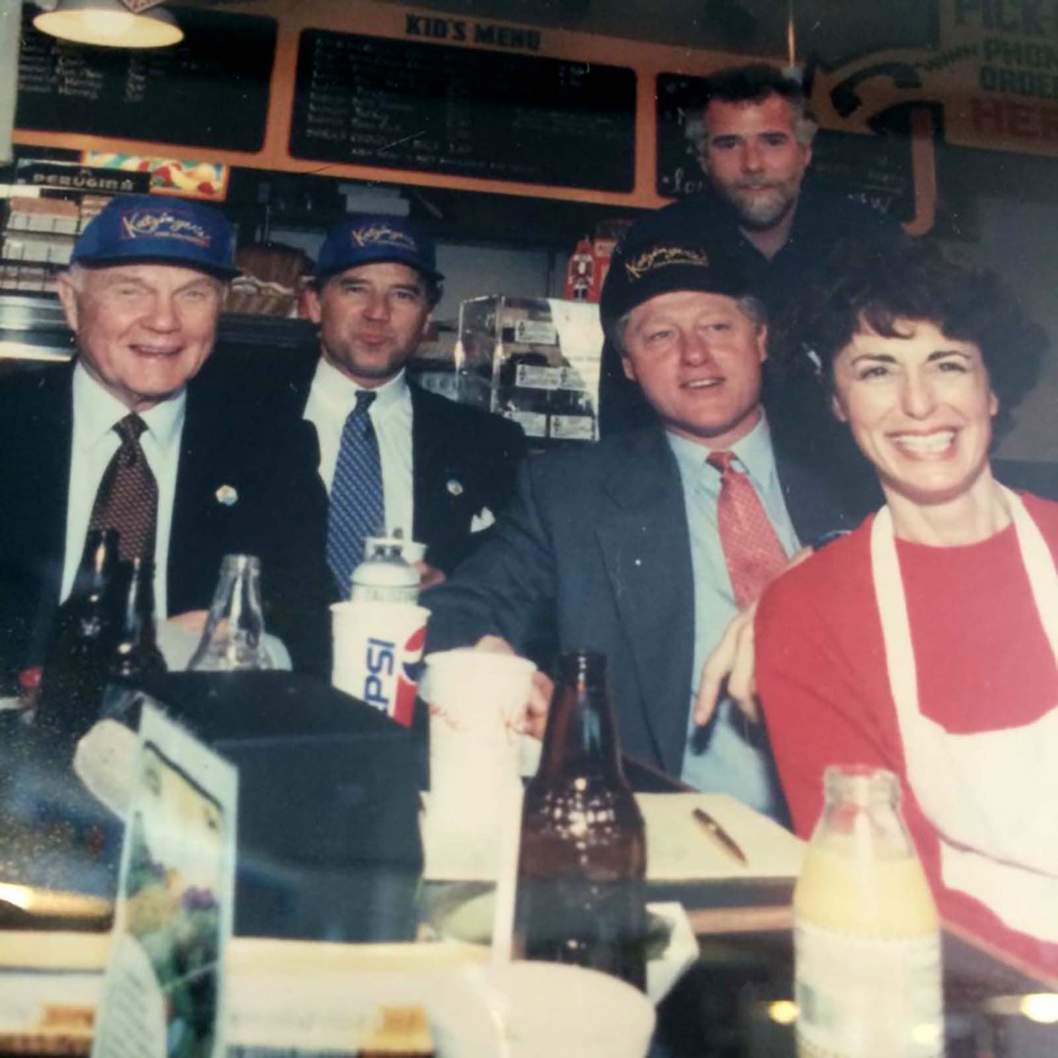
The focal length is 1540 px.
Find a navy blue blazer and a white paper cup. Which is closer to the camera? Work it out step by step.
Navy blue blazer: at (608, 576), depth ~ 190.0 cm
White paper cup: at (474, 748), depth ~ 131.9 cm
Compare the depths: 131.9 < 190.0
Answer: white paper cup
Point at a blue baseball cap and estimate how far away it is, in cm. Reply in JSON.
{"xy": [158, 235], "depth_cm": 181.4}
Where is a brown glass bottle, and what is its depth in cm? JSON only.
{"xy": [581, 839], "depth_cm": 121.1}
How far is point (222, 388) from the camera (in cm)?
186.9
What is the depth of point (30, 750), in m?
1.452
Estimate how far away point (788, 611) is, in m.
1.715
